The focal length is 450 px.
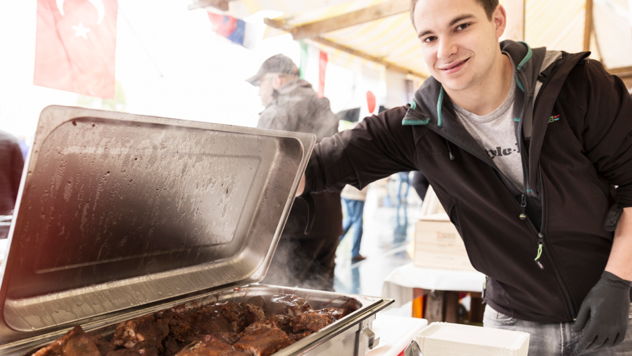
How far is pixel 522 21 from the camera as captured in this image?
12.3 feet

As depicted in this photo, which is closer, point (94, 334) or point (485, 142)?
point (94, 334)

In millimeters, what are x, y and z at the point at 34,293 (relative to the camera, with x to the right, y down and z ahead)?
(-749, 307, 1186)

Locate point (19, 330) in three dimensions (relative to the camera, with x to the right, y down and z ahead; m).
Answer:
(-0.73, 0.37, 1.09)

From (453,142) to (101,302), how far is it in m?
1.50

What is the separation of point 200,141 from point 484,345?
1104 mm

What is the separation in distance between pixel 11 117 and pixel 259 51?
2.54m

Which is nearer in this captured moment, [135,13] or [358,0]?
[135,13]

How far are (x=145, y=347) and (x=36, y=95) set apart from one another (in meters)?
1.98

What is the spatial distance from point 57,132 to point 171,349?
692 mm

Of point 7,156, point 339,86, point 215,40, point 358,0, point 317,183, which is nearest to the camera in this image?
point 317,183

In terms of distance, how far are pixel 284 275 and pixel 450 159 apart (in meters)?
1.68

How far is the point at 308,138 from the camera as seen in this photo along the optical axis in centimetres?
163

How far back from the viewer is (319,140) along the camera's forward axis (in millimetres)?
3309

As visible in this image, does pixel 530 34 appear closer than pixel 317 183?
No

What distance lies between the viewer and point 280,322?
4.84 ft

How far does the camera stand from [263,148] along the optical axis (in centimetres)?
165

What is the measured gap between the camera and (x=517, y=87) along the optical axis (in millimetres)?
1896

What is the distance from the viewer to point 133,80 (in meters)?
3.24

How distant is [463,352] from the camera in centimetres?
146

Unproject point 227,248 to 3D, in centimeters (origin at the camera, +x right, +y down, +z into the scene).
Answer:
(-36, 28, 180)

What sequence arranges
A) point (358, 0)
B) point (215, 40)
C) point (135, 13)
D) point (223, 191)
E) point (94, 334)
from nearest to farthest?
point (94, 334) < point (223, 191) < point (135, 13) < point (215, 40) < point (358, 0)

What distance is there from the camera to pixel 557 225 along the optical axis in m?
1.80
